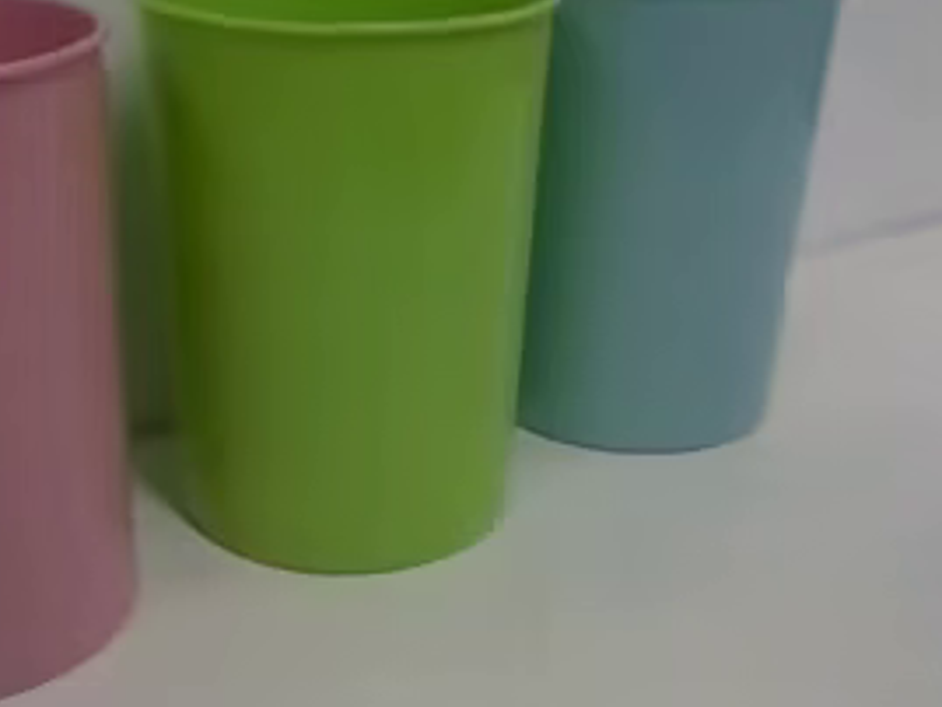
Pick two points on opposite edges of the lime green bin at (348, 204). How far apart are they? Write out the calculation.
True span ≈ 14.1 cm
Edge pixels: (173, 262), (527, 262)
Span in the image = 527 − 173 = 354 px
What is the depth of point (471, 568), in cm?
58.3
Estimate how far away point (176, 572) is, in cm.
57.7
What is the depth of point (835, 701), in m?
0.505
